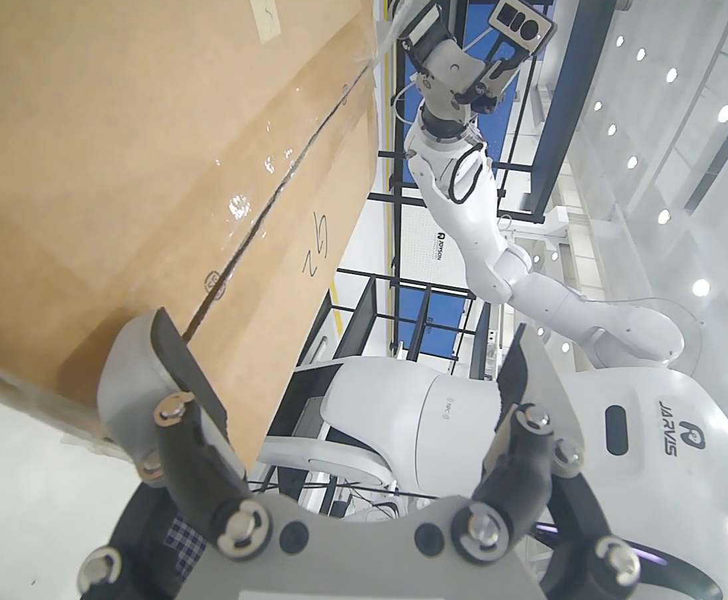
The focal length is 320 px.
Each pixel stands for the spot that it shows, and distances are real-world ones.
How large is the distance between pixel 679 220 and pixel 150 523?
18.102ft

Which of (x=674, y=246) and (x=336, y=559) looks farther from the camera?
(x=674, y=246)

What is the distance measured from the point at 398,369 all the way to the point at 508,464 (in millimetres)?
538

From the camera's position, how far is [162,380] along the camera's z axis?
8.1 centimetres

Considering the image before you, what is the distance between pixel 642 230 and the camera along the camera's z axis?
14.199ft

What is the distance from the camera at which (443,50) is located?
12.33 inches

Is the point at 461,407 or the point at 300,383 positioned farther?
the point at 300,383

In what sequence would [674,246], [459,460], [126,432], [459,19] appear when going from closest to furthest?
1. [126,432]
2. [459,460]
3. [459,19]
4. [674,246]

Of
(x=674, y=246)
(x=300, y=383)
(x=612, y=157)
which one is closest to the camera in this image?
(x=300, y=383)

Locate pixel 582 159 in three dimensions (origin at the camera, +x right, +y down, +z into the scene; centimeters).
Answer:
(362.6, -234.3, 519.1)

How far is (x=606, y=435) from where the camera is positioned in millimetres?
386

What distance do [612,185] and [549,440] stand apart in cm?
637.3

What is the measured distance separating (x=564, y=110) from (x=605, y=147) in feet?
18.547

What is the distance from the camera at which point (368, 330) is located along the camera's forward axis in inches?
77.30

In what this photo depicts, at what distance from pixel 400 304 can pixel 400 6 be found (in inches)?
134.99

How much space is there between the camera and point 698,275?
3.496 metres

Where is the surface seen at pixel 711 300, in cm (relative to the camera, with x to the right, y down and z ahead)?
(393.8, -0.9, 333.2)

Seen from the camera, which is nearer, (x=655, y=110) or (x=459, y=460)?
(x=459, y=460)

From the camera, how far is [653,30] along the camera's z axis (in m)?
3.827

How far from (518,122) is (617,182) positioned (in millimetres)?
3234

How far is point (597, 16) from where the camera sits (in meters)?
0.645

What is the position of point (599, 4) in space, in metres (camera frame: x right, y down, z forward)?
(0.500, -0.632, 0.632)

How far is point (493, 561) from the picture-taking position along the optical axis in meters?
0.049
